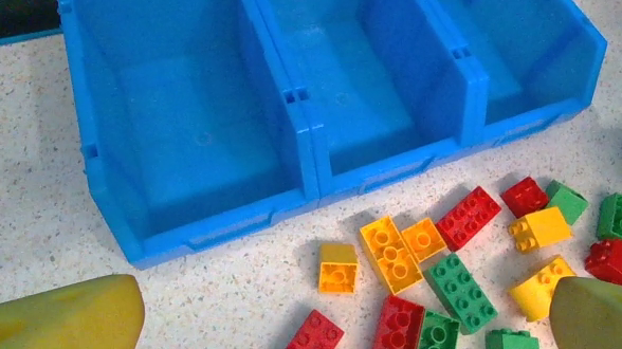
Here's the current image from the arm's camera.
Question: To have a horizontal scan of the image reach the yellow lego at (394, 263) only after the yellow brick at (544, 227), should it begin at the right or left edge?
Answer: right

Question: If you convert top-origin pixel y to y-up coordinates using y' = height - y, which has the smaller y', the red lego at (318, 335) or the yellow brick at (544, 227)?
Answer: the red lego

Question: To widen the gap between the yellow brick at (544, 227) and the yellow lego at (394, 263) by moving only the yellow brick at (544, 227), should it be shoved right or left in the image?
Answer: right

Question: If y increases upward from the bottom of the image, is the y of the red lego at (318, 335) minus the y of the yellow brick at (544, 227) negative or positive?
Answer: negative

